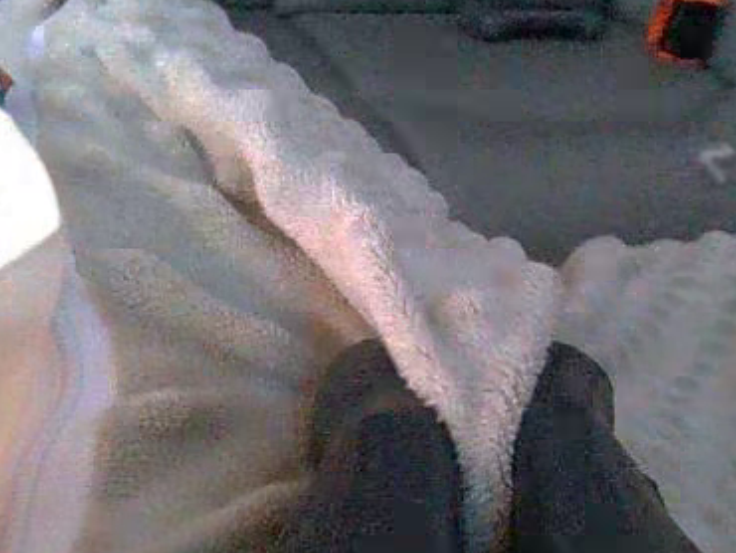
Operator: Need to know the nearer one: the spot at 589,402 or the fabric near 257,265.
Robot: The spot at 589,402
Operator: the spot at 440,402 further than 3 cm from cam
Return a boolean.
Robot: True
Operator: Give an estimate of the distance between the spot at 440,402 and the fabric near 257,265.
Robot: ~5.0 cm
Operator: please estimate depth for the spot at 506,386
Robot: ~7.6 cm
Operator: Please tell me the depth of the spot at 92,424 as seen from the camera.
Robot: ~9.0 cm
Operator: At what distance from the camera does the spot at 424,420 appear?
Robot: ~7.1 cm
